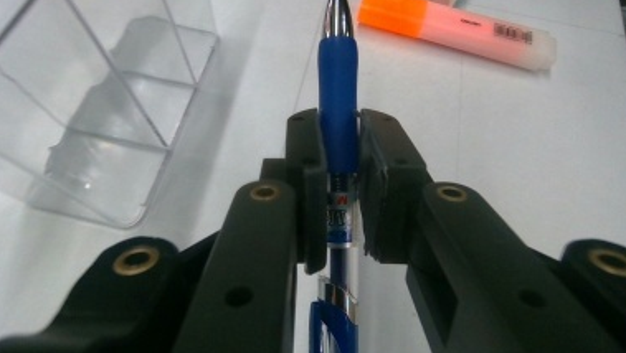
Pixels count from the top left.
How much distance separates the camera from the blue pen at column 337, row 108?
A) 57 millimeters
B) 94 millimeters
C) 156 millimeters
B
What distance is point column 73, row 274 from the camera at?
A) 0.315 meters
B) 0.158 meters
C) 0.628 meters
B
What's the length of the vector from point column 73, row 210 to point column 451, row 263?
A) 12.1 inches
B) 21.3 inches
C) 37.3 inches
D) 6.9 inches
D
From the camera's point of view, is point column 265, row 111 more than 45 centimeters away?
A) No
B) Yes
A
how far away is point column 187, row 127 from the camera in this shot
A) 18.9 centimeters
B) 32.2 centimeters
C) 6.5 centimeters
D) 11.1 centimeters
A
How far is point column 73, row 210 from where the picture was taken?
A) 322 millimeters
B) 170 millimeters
B
